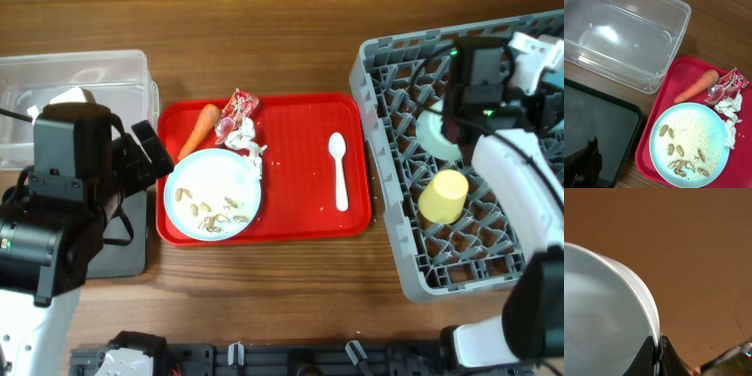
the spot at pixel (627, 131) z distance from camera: 38.7 cm
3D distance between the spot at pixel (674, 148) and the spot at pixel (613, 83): 20.4 cm
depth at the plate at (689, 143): 38.1 cm
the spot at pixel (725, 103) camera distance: 37.7 cm
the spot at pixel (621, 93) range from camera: 41.0 cm
